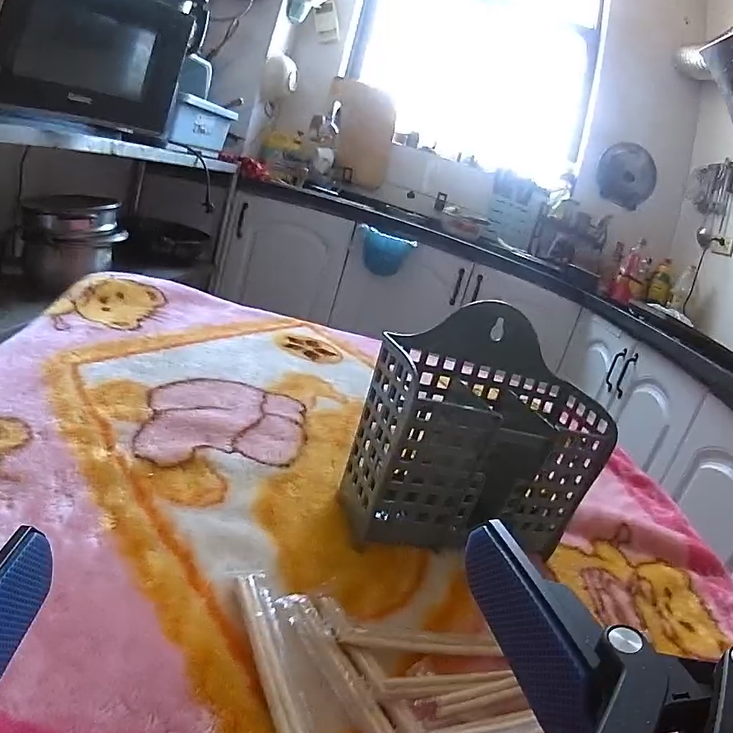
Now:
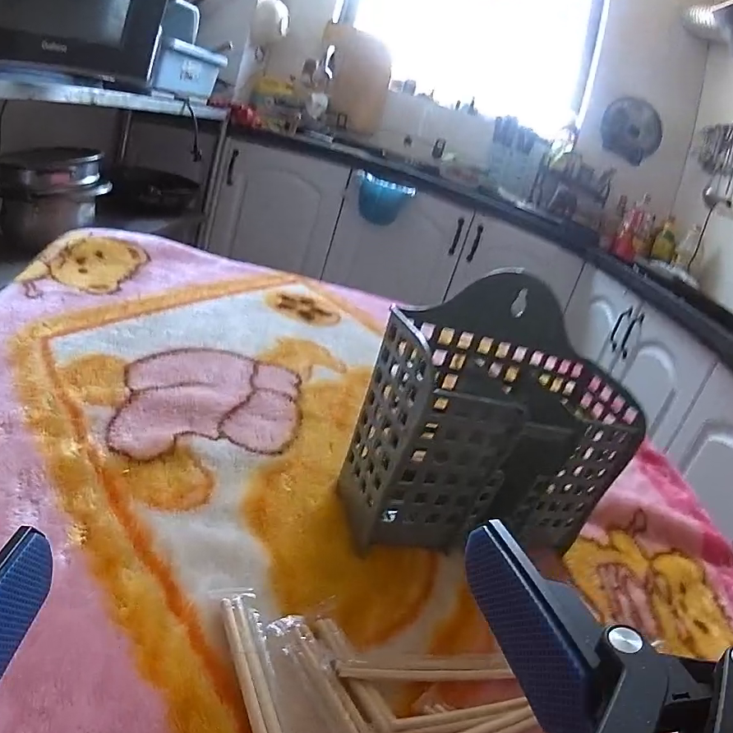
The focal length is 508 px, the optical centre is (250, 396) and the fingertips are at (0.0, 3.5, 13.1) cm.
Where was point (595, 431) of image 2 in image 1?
[566, 438]
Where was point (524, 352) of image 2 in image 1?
[504, 374]
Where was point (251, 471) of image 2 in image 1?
[261, 479]
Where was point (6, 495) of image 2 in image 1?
[44, 488]
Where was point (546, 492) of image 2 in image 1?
[525, 496]
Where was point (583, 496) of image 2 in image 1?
[561, 502]
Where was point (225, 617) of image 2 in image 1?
[239, 593]
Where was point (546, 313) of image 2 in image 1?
[523, 339]
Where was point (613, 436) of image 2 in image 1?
[585, 444]
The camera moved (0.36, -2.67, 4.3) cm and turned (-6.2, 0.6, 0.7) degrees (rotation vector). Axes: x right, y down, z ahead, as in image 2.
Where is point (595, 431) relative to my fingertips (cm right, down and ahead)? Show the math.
In image 1: (566, 438)
Lens distortion: large, but it has little effect on this depth
Corrected for the turn = (566, 438) rotated by (6.2, -0.6, -0.7) degrees = (558, 379)
Disparity in y = 379 - 431 = -52 px
Pixels from centre = 379 - 396 = -17 px
Depth = (focal length · move down - pixels from centre · move ahead) / disparity = (508 · (-2.67) - (-17) · 4.3) / (-52) = (-1356.36 - (-73.1)) / (-52) = -1283.26 / (-52) = 24.7 cm
Right of the camera ≈ 20.2 cm
Down from the camera ≈ 2.0 cm
From the fingertips = (right, down, depth) - fingertips = (20.2, 2.0, 24.7) - (0.0, 3.5, 13.1) = (20.2, -1.5, 11.6) cm
Would closing now pinch that exact spot? no
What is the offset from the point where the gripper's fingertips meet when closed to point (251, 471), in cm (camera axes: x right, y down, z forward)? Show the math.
In image 1: (261, 479)
Lens distortion: small
Corrected for the turn = (261, 479) rotated by (6.2, -0.6, -0.7) degrees = (256, 423)
Disparity in y = 423 - 471 = -48 px
Pixels from centre = 423 - 396 = 27 px
Depth = (focal length · move down - pixels from centre · move ahead) / disparity = (508 · (-2.67) - 27 · 4.3) / (-48) = (-1356.36 - 116.1) / (-48) = -1472.46 / (-48) = 30.7 cm
Right of the camera = (x - centre x) · depth / focal length = (251 - 250) · 30.7 / 508 = 0.1 cm
Down from the camera = (y - centre y) · depth / focal length = (471 - 396) · 30.7 / 508 = 4.5 cm
From the fingertips = (right, down, depth) - fingertips = (0.1, 4.5, 30.7) - (0.0, 3.5, 13.1) = (0.1, 1.0, 17.6) cm
Would closing now pinch that exact spot? no
